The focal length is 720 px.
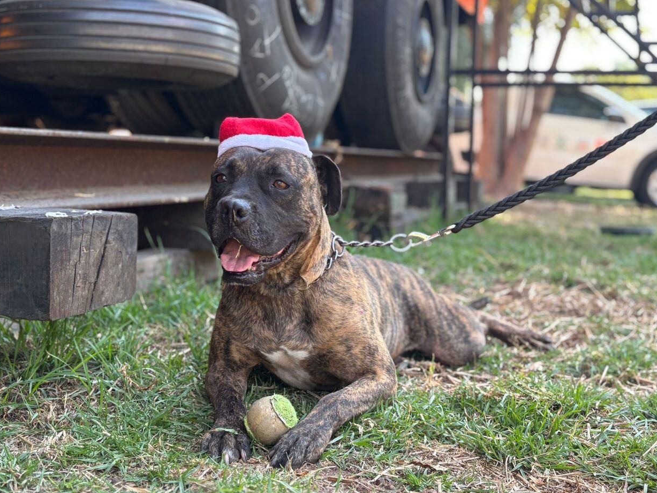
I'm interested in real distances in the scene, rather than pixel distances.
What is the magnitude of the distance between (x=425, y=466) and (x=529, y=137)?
11.4 metres

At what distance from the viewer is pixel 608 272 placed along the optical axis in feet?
18.0

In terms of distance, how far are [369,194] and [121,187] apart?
2670mm

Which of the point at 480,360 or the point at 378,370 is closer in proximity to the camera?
the point at 378,370

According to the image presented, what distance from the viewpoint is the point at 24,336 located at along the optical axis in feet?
9.07

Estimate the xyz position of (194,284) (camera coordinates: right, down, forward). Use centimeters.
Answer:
(-74, 21, 397)

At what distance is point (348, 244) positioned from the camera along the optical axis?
305 cm

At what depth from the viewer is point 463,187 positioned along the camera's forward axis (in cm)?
980

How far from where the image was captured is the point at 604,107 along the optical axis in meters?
13.2

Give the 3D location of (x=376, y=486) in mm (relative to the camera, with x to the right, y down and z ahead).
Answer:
(144, 717, 2161)

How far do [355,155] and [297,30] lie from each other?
1407 millimetres

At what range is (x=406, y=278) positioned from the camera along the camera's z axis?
11.6ft

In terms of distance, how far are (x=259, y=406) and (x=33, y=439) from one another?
0.73 metres

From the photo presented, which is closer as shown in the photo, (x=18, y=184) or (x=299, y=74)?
(x=18, y=184)

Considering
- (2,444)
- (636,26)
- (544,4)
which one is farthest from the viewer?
(544,4)

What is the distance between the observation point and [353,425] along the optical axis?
8.24 ft

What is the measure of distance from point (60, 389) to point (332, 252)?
113cm

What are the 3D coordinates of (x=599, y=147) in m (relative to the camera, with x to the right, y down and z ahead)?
(1.07, -0.39, 2.85)

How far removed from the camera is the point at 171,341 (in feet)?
10.8

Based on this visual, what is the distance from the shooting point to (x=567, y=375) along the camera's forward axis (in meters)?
3.22

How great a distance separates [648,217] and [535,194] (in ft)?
29.0

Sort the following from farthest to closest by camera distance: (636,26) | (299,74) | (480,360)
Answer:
(636,26) → (299,74) → (480,360)

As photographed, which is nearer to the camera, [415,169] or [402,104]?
[402,104]
